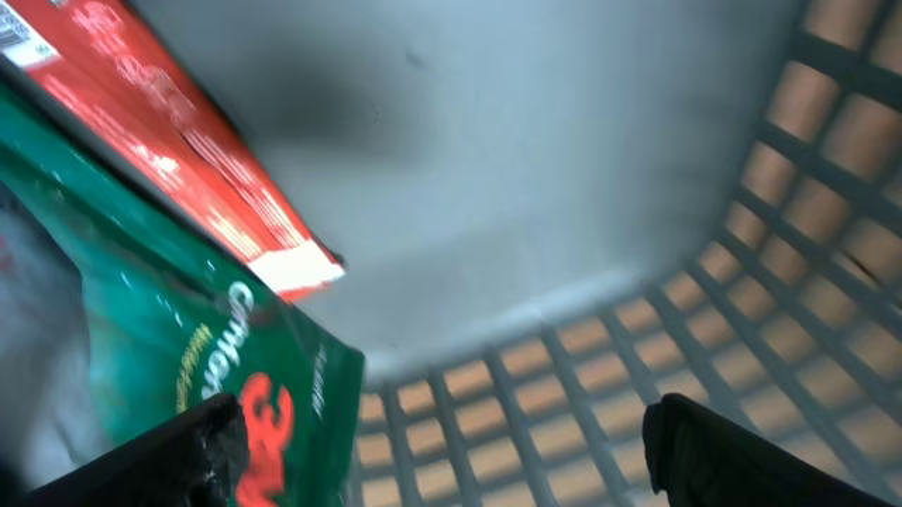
the barcode label at (x=26, y=48) lateral offset from the jaws (centimetres; use signs: + is right)	-9
left or right from the gripper to the green packet at (x=199, y=335)	left
the green packet at (x=199, y=335) ahead of fingertips along the tool axis (centimetres)	4
